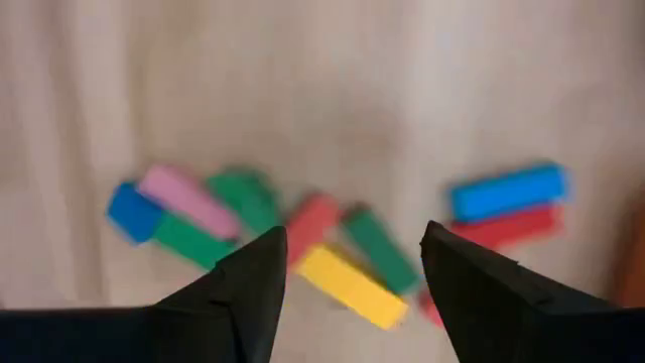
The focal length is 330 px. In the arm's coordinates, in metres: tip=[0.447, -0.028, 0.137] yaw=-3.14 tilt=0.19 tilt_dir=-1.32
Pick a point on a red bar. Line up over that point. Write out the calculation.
Red bar: pixel (311, 226)
Spot straight below the gripper: (345, 175)
Error right in the image ~ -0.025 m
Error up in the image ~ -0.036 m
Image right, in the arm's axes = (cos(yaw), sin(yaw)) = (cos(-3.14), sin(-3.14)) = (-1.000, -0.002)
Image up, in the arm's axes = (-sin(yaw), cos(yaw)) = (0.002, -1.000)
Move = error right * image right + error up * image up = -0.025 * (-1.000, -0.002) + (-0.036) * (0.002, -1.000) = (0.025, 0.036) m
Goal = tip + move = (0.447, -0.028) + (0.025, 0.036) = (0.472, 0.008) m
Length of the move = sqrt(0.025**2 + 0.036**2) = 0.044 m
Already lined up (within 0.02 m)? 0.044 >= 0.02, so no
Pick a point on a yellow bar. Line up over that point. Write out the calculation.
Yellow bar: pixel (349, 287)
Spot straight below the gripper: (345, 175)
Error right in the image ~ 0.004 m
Error up in the image ~ -0.086 m
Image right, in the arm's axes = (cos(yaw), sin(yaw)) = (cos(-3.14), sin(-3.14)) = (-1.000, -0.002)
Image up, in the arm's axes = (-sin(yaw), cos(yaw)) = (0.002, -1.000)
Move = error right * image right + error up * image up = 0.004 * (-1.000, -0.002) + (-0.086) * (0.002, -1.000) = (-0.004, 0.086) m
Goal = tip + move = (0.447, -0.028) + (-0.004, 0.086) = (0.443, 0.058) m
Length of the move = sqrt((-0.004)**2 + 0.086**2) = 0.086 m
Already lined up (within 0.02 m)? 0.086 >= 0.02, so no
